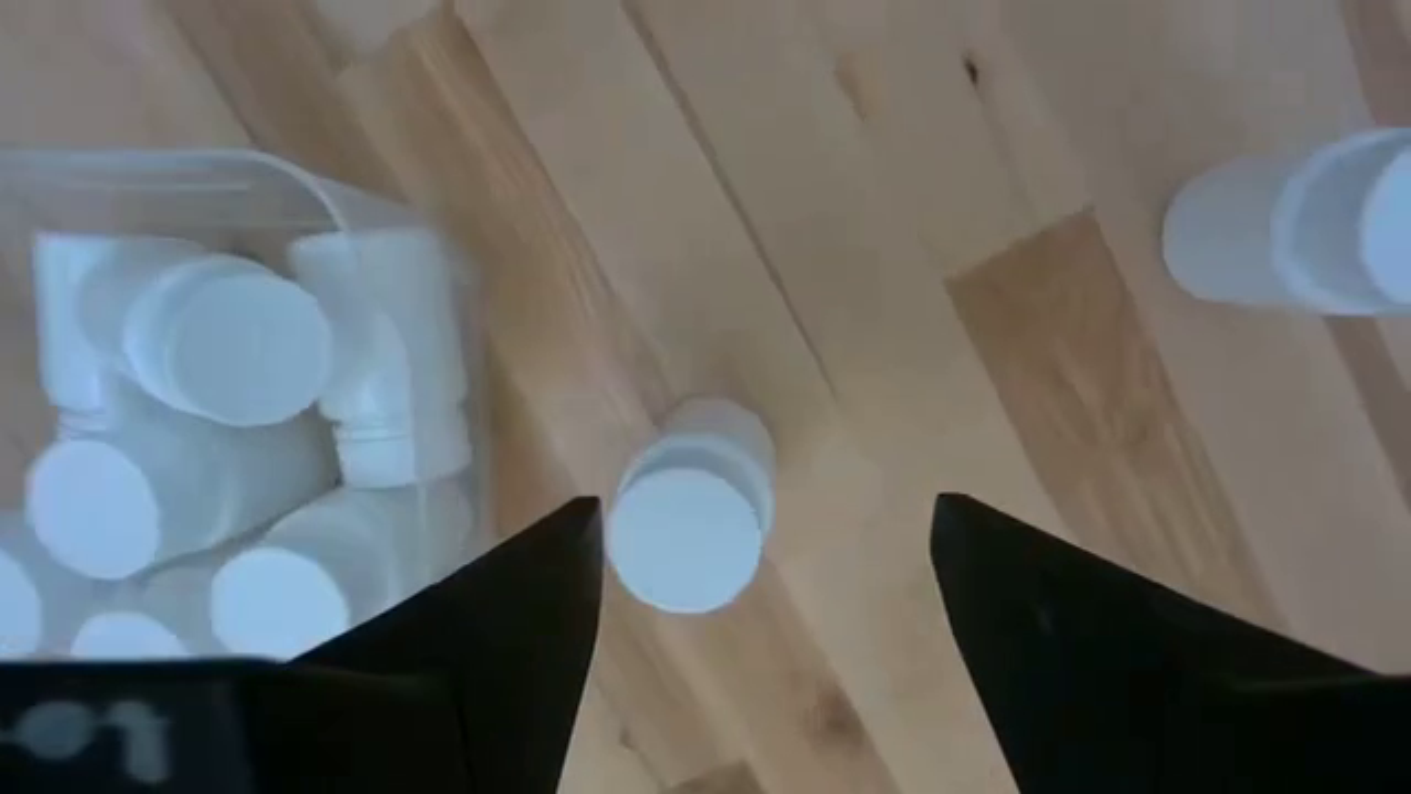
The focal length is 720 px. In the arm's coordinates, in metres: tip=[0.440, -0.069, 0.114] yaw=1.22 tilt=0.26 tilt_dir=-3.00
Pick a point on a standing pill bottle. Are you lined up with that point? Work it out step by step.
Standing pill bottle: pixel (688, 526)
Going straight down, the gripper lands at: (790, 420)
Error right in the image: about -0.021 m
Error up in the image: about -0.014 m
Image right, in the arm's axes = (cos(yaw), sin(yaw)) = (cos(1.22), sin(1.22)) = (0.344, 0.939)
Image up, in the arm's axes = (-sin(yaw), cos(yaw)) = (-0.939, 0.344)
Move = error right * image right + error up * image up = -0.021 * (0.344, 0.939) + (-0.014) * (-0.939, 0.344) = (0.006, -0.025) m
New position = tip + move = (0.440, -0.069) + (0.006, -0.025) = (0.446, -0.094) m
Length of the move = sqrt(0.006^2 + (-0.025)^2) = 0.026 m
Lined up (within 0.02 m)? 0.026 >= 0.02, so no
